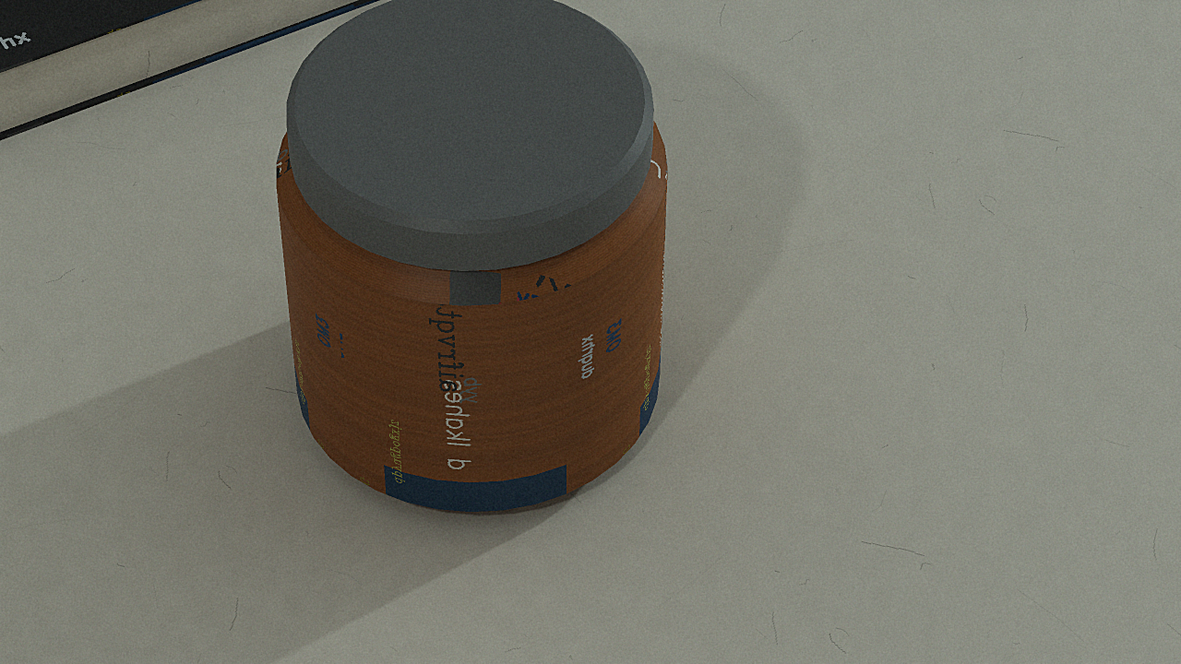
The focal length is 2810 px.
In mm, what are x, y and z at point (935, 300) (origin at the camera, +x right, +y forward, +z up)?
(87, 709, 8)

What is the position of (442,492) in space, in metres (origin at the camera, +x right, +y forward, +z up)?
(-0.034, 0.648, -0.037)

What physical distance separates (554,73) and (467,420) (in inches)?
3.15

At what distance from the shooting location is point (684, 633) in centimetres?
63.6

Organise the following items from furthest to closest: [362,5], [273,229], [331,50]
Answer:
[362,5]
[273,229]
[331,50]

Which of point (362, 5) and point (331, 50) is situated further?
point (362, 5)

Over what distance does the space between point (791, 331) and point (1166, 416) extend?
0.09 meters

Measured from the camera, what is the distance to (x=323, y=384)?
0.64 metres

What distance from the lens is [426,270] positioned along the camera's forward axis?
1.978 feet

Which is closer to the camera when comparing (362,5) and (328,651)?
(328,651)

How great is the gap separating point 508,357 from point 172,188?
6.16 inches

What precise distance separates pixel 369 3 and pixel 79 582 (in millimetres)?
214

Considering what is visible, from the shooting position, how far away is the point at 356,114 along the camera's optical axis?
0.61 metres

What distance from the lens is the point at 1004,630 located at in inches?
25.08

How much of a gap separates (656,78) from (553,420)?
161mm

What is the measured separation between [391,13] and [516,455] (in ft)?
0.34

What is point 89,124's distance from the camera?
2.466ft

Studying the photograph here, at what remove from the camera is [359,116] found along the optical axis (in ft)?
2.01

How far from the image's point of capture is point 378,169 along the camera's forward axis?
0.60 m

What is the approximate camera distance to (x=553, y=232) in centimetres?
59.8

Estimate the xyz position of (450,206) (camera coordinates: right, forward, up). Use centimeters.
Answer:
(-3.0, 59.5, 2.7)

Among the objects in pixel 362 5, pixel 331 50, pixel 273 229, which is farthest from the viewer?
pixel 362 5
